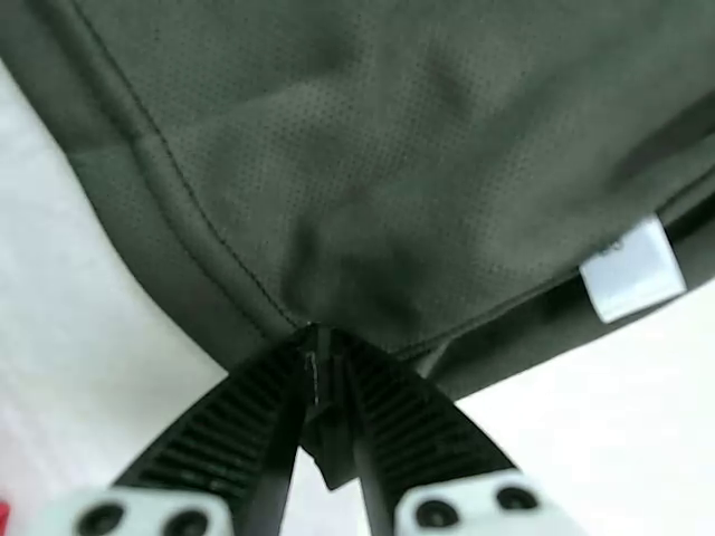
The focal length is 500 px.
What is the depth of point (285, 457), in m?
0.10
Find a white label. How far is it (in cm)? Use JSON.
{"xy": [631, 269], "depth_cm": 11.0}
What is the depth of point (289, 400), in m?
0.10
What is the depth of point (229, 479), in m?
0.08
